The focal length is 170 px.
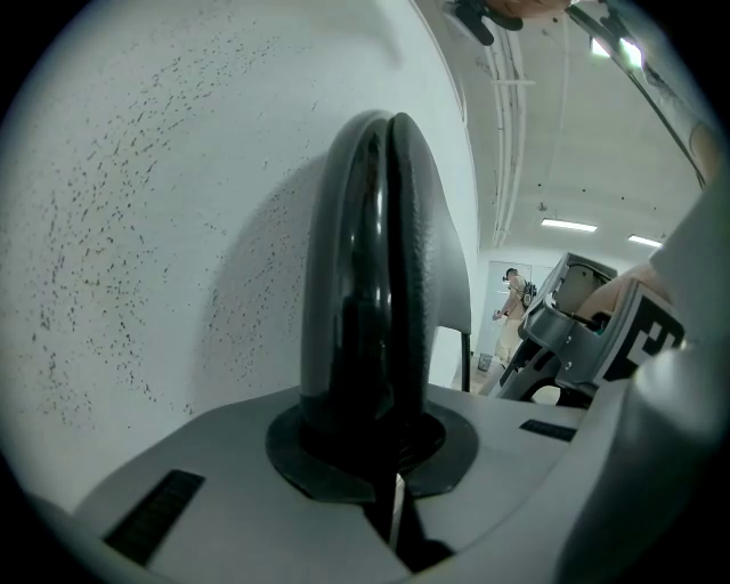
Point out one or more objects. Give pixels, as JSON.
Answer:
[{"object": "distant person", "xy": [513, 309]}]

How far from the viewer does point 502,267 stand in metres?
3.21

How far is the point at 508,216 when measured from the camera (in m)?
2.18

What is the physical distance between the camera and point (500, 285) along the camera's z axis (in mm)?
3221
